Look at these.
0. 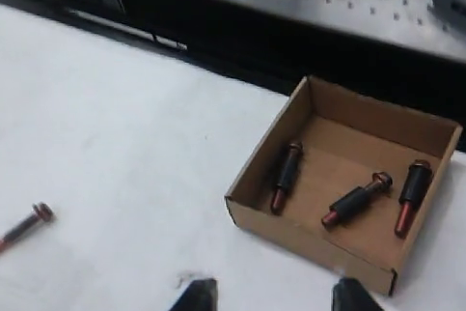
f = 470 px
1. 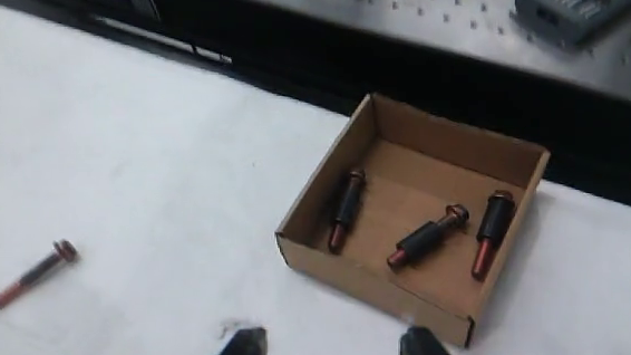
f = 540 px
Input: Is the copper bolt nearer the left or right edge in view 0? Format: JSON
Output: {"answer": "left"}
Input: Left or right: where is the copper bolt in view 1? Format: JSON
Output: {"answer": "left"}
